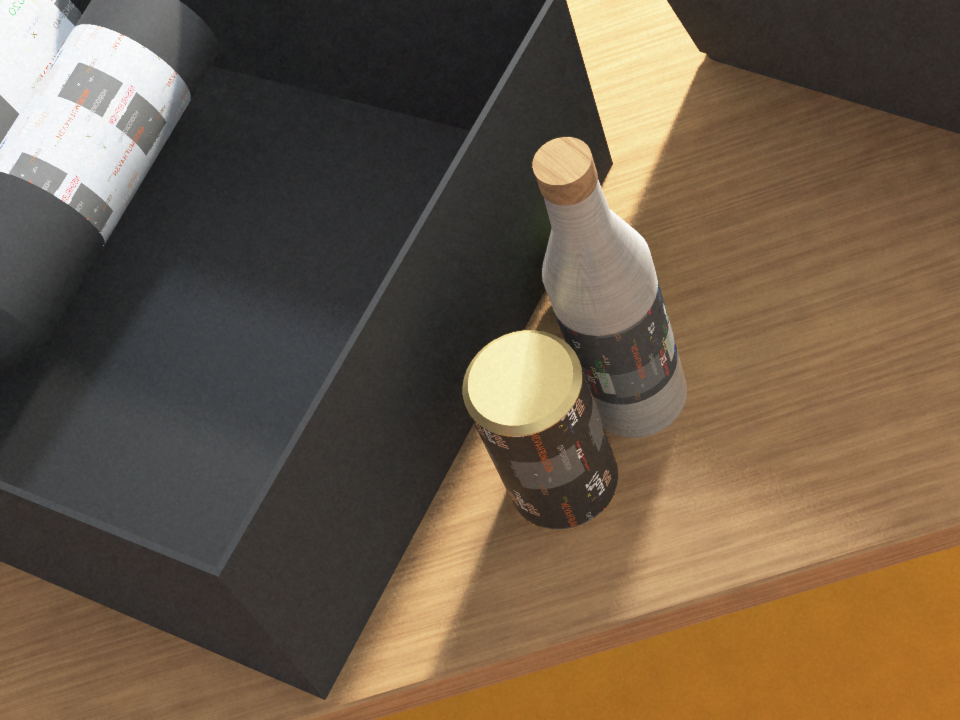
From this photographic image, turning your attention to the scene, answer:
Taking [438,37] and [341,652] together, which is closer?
[341,652]

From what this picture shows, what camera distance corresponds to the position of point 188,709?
1018 millimetres

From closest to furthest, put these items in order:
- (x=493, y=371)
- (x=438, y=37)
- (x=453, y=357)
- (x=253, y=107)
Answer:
(x=493, y=371) → (x=453, y=357) → (x=438, y=37) → (x=253, y=107)

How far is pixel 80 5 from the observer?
4.273 ft

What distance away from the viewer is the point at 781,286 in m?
1.073

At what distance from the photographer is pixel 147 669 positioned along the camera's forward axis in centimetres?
103.9

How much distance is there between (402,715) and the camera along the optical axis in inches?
72.67

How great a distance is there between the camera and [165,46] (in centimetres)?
112.3

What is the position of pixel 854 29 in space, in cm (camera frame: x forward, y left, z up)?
(101.0, -21.7, 19.1)

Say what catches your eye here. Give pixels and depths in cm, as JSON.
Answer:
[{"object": "can", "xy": [542, 429], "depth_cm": 92.1}]

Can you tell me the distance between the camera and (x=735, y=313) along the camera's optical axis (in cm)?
107.0

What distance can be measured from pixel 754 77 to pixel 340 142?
28.8cm

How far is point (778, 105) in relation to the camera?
114.6cm

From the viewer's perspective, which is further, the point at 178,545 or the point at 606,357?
the point at 178,545

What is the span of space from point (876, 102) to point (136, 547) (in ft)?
1.800

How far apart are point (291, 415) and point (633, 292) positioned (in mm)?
279

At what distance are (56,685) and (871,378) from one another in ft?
1.700

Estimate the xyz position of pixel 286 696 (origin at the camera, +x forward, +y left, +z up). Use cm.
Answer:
(100.7, 11.2, -19.4)
